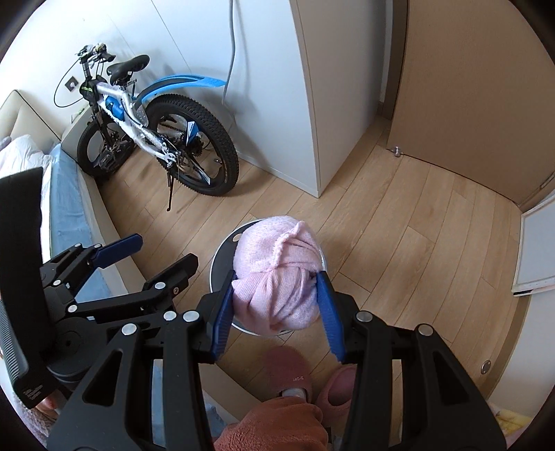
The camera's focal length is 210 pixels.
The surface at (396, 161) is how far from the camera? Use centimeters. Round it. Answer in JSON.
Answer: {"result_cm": 70}
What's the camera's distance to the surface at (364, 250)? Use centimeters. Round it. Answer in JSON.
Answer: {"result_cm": 62}
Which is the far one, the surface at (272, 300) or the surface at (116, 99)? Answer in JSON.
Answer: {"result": "surface at (116, 99)"}
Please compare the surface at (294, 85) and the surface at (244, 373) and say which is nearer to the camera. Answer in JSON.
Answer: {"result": "surface at (294, 85)"}
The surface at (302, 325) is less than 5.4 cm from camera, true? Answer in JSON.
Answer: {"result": false}
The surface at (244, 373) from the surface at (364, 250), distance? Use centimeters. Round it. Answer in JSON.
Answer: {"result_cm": 54}
